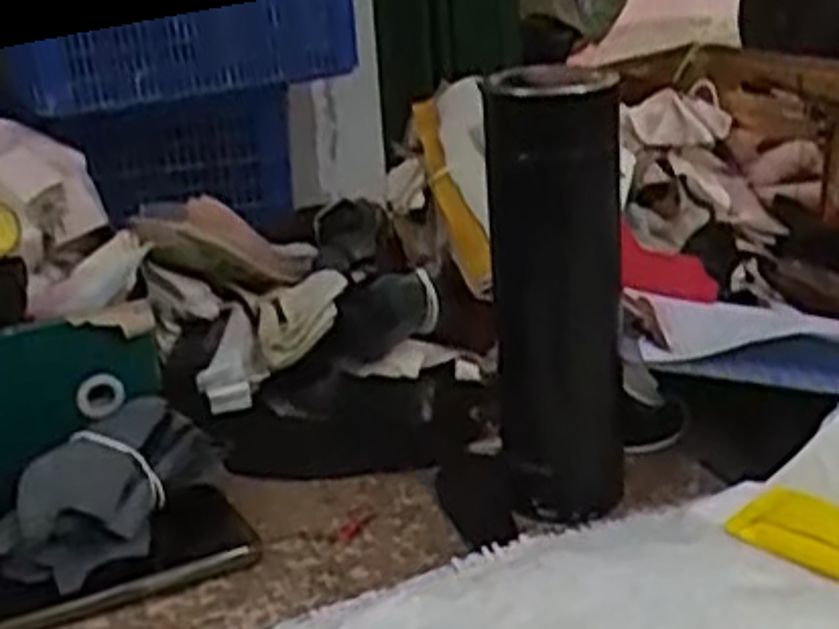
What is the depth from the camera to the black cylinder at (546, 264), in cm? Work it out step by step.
Opposite edges: (551, 63), (557, 523)
True span parallel to the image plane ≈ 23.9 cm
Apparent span = √((557 - 551)² + (523 - 63)²) = 460 px
Focal length ≈ 1190 px
Depth = focal length × true span / apparent span = 1190 × 23.9 / 460 = 61.8 cm
